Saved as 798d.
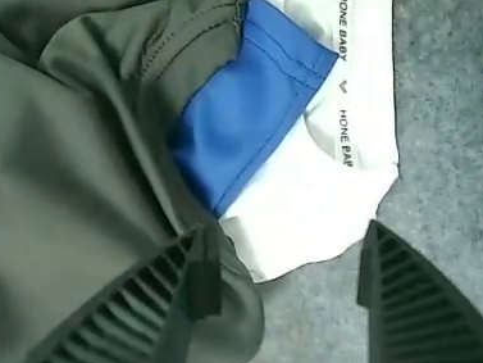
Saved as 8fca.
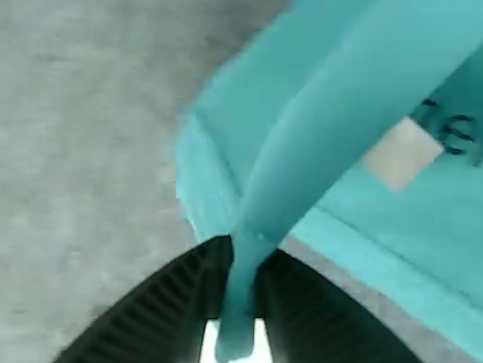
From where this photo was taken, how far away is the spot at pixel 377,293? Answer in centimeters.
approximately 19.0 centimeters

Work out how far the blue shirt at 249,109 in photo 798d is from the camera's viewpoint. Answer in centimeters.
approximately 24.2 centimeters

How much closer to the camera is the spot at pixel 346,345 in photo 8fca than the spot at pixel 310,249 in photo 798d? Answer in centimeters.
15.5 centimeters

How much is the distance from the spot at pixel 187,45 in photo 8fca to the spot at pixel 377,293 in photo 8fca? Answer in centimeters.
approximately 11.9 centimeters

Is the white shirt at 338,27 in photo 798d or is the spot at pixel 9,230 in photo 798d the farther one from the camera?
the white shirt at 338,27 in photo 798d

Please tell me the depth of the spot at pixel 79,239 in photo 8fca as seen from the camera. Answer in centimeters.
approximately 24.6 centimeters

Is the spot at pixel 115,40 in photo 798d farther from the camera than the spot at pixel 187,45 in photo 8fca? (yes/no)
yes

